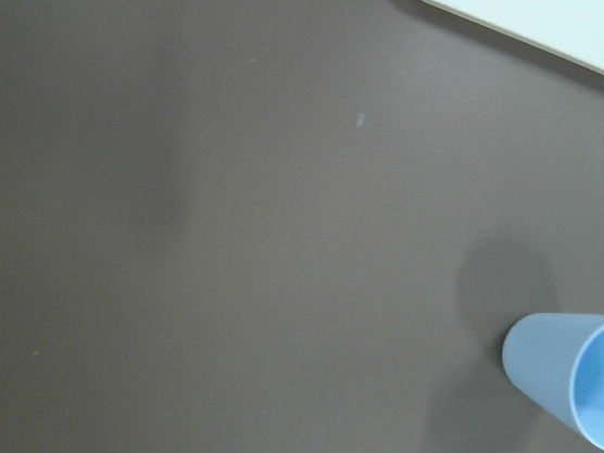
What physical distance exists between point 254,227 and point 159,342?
0.090m

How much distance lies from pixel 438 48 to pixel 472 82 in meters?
0.033

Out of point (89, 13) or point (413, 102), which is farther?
point (413, 102)

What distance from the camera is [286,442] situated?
0.320 meters

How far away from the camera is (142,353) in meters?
0.304

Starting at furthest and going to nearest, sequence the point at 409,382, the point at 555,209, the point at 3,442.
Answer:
1. the point at 555,209
2. the point at 409,382
3. the point at 3,442

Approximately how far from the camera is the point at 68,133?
0.981 ft

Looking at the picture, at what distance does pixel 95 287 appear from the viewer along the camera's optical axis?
0.300 meters

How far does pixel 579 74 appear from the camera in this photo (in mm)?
369

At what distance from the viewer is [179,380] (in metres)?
0.308

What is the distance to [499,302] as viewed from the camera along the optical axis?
1.156 ft

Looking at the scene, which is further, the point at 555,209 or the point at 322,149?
the point at 555,209

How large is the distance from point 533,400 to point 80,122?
13.05 inches

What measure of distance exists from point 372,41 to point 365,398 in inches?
9.31

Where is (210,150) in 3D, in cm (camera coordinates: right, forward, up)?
(-5.7, 31.5, 4.7)

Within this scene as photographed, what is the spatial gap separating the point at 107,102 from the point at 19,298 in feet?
0.407

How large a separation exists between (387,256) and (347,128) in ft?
0.293

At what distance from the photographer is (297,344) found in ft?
1.059

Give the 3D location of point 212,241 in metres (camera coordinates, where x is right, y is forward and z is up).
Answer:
(-0.055, 0.314, -0.009)

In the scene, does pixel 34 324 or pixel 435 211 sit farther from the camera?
pixel 435 211

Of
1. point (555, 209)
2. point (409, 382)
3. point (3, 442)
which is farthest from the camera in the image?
point (555, 209)

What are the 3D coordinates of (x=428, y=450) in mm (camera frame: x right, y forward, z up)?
(85, 338, -151)

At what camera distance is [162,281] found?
0.307 m
